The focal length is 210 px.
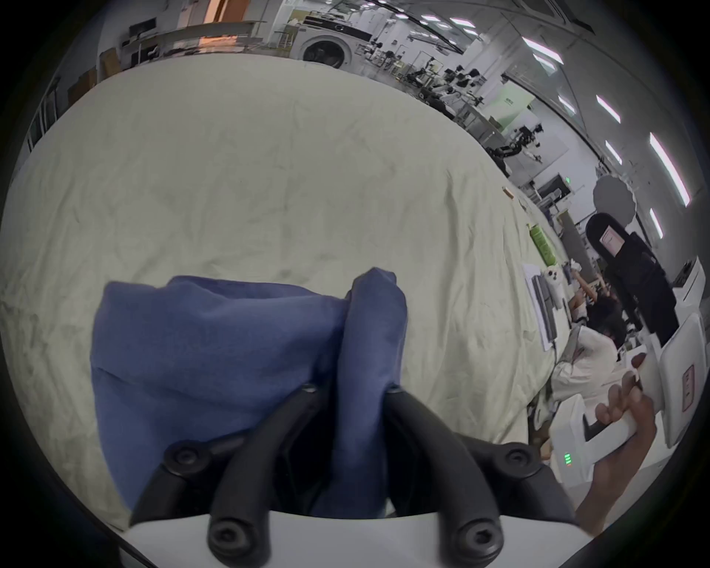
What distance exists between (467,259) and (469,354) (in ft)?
0.43

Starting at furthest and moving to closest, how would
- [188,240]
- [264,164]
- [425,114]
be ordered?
[425,114], [264,164], [188,240]

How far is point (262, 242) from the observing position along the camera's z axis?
0.15 metres

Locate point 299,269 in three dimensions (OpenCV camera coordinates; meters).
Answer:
(-0.044, -0.012, 0.161)

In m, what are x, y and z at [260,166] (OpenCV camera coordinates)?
(-0.095, -0.119, 0.175)

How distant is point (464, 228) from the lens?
0.29 metres

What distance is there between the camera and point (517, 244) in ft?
1.33

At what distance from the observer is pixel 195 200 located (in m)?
0.13

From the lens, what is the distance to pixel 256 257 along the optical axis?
0.15 m

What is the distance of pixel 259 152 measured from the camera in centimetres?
18.0

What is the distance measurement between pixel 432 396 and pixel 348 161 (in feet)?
0.93

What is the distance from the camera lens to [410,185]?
271 millimetres

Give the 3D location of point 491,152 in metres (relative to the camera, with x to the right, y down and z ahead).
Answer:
(2.599, -2.533, 2.919)

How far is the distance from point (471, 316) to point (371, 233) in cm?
15.8

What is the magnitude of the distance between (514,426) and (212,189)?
0.48 meters

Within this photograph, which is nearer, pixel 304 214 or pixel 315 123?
pixel 304 214

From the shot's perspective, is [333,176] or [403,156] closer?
[333,176]

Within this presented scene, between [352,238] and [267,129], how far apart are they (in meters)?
0.18

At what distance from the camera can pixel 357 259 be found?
187 millimetres

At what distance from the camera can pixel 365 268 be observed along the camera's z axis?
0.19 m

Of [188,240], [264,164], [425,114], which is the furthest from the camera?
[425,114]

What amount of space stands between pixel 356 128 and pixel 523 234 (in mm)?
542

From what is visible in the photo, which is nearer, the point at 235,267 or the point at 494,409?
the point at 235,267
